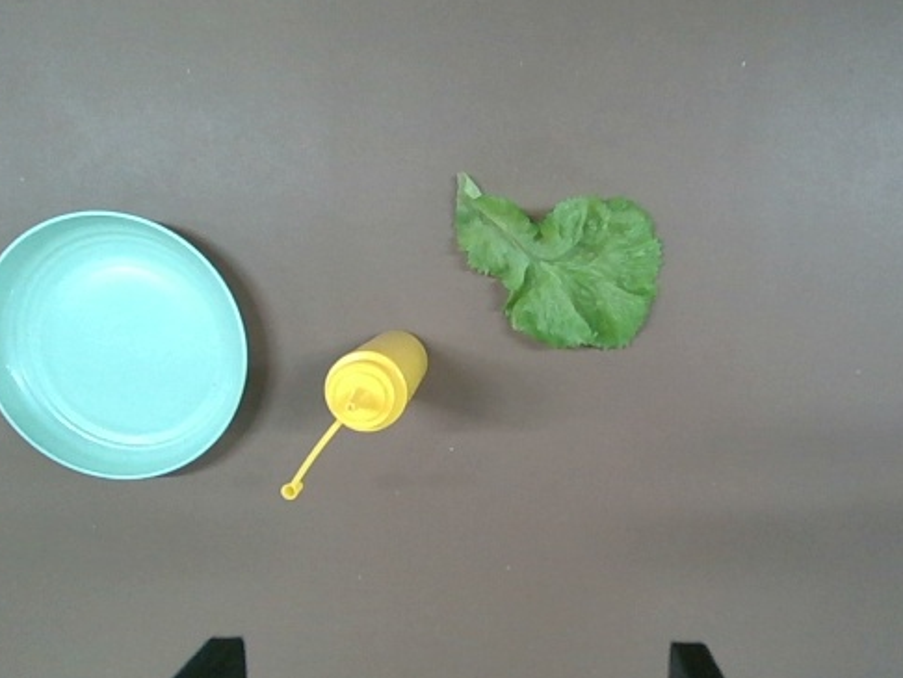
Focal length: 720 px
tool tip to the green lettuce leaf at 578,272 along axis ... 15.0 in.
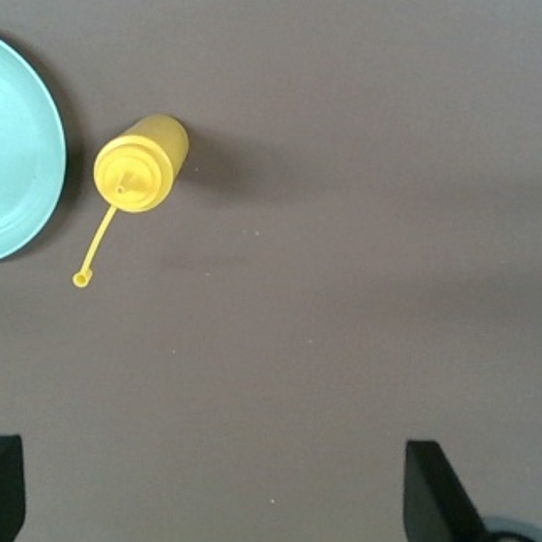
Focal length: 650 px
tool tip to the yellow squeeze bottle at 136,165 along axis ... 8.8 in.
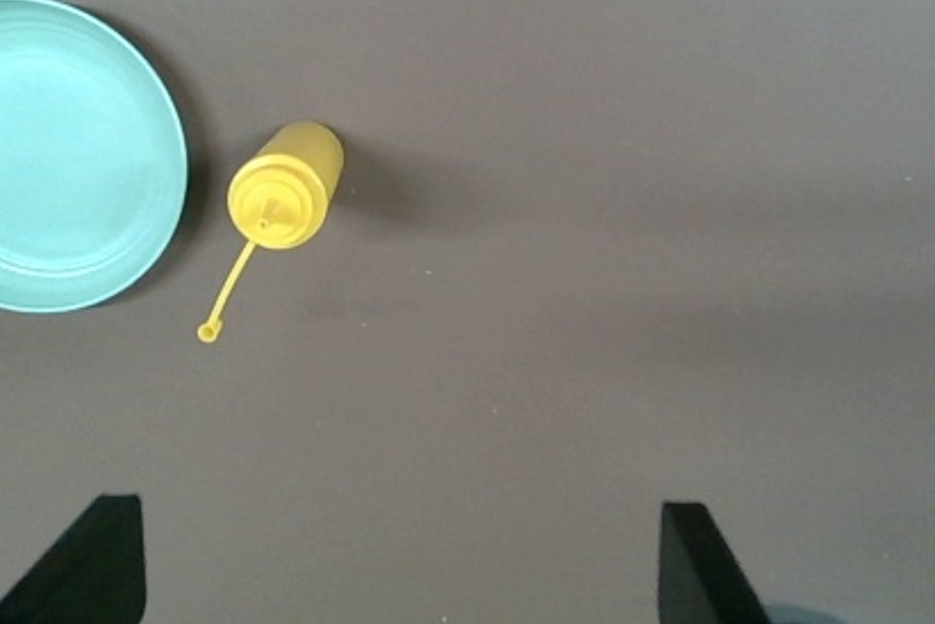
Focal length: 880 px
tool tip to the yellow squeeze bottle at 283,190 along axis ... 10.2 in.
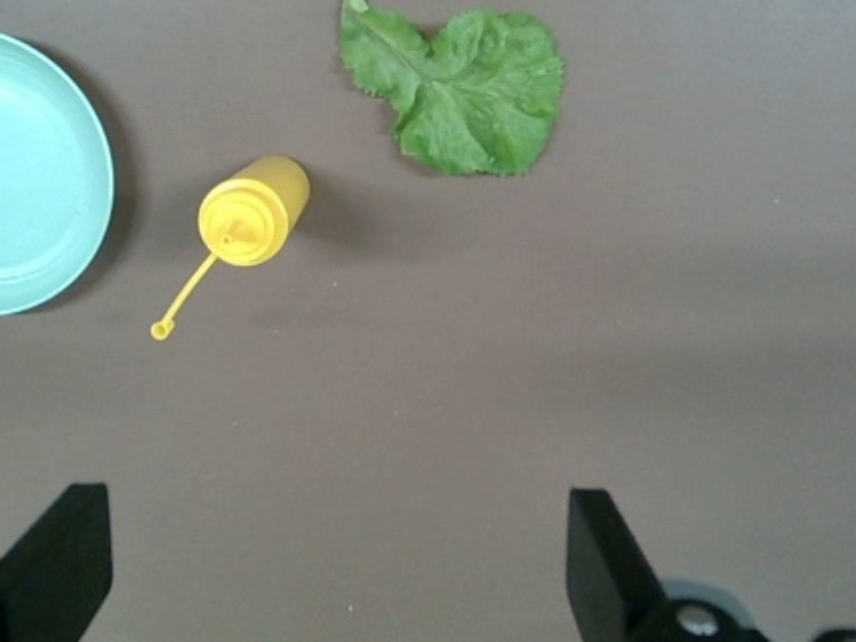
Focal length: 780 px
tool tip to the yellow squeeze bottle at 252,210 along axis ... 9.6 in.
